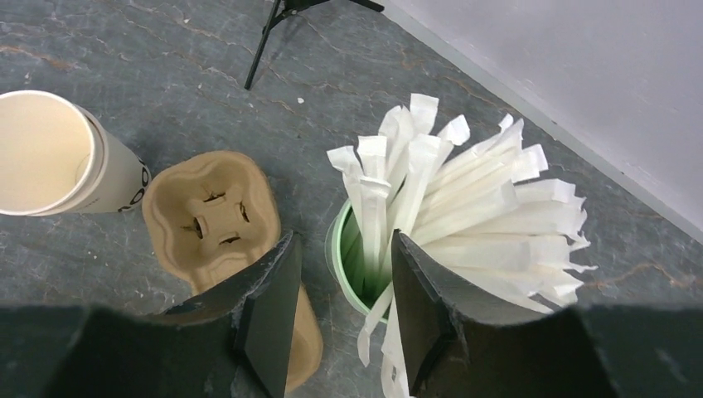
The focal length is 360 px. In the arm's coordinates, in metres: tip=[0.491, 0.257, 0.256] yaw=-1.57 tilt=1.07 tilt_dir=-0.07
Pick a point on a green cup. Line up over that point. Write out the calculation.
Green cup: at (352, 278)
Spot straight below the gripper: (318, 254)
Error right in the picture: about 0.015 m
Error up in the picture: about -0.019 m
Picture right, in the arm's axes = (cos(yaw), sin(yaw)) = (cos(-1.57), sin(-1.57)) = (0.001, -1.000)
Picture up, in the arm's axes = (-sin(yaw), cos(yaw)) = (1.000, 0.001)
Move = error right * picture right + error up * picture up = 0.015 * (0.001, -1.000) + (-0.019) * (1.000, 0.001) = (-0.019, -0.015) m
New position = tip + move = (0.491, 0.257) + (-0.019, -0.015) = (0.472, 0.242) m
Distance to move = sqrt((-0.019)^2 + (-0.015)^2) = 0.024 m
Lined up before moving (within 0.02 m)? 0.024 >= 0.02, so no
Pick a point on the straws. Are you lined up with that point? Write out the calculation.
Straws: at (464, 207)
Spot straight below the gripper: (318, 254)
Error right in the picture: about 0.072 m
Error up in the picture: about 0.022 m
Picture right, in the arm's axes = (cos(yaw), sin(yaw)) = (cos(-1.57), sin(-1.57)) = (0.001, -1.000)
Picture up, in the arm's axes = (-sin(yaw), cos(yaw)) = (1.000, 0.001)
Move = error right * picture right + error up * picture up = 0.072 * (0.001, -1.000) + 0.022 * (1.000, 0.001) = (0.022, -0.072) m
New position = tip + move = (0.491, 0.257) + (0.022, -0.072) = (0.513, 0.185) m
Distance to move = sqrt(0.022^2 + (-0.072)^2) = 0.075 m
Lined up (within 0.02 m)? 0.075 >= 0.02, so no
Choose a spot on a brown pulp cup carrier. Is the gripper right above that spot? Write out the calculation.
Brown pulp cup carrier: at (207, 220)
Spot straight below the gripper: (318, 254)
Error right in the picture: about -0.110 m
Error up in the picture: about 0.032 m
Picture right, in the arm's axes = (cos(yaw), sin(yaw)) = (cos(-1.57), sin(-1.57)) = (0.001, -1.000)
Picture up, in the arm's axes = (-sin(yaw), cos(yaw)) = (1.000, 0.001)
Move = error right * picture right + error up * picture up = -0.110 * (0.001, -1.000) + 0.032 * (1.000, 0.001) = (0.032, 0.110) m
New position = tip + move = (0.491, 0.257) + (0.032, 0.110) = (0.523, 0.367) m
Distance to move = sqrt(0.032^2 + 0.110^2) = 0.115 m
Lined up (within 0.02 m)? 0.115 >= 0.02, so no
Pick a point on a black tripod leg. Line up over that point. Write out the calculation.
Black tripod leg: at (264, 41)
Spot straight below the gripper: (318, 254)
Error right in the picture: about -0.063 m
Error up in the picture: about 0.223 m
Picture right, in the arm's axes = (cos(yaw), sin(yaw)) = (cos(-1.57), sin(-1.57)) = (0.001, -1.000)
Picture up, in the arm's axes = (-sin(yaw), cos(yaw)) = (1.000, 0.001)
Move = error right * picture right + error up * picture up = -0.063 * (0.001, -1.000) + 0.223 * (1.000, 0.001) = (0.223, 0.063) m
New position = tip + move = (0.491, 0.257) + (0.223, 0.063) = (0.714, 0.320) m
Distance to move = sqrt(0.223^2 + 0.063^2) = 0.232 m
Lined up before moving (within 0.02 m)? 0.232 >= 0.02, so no
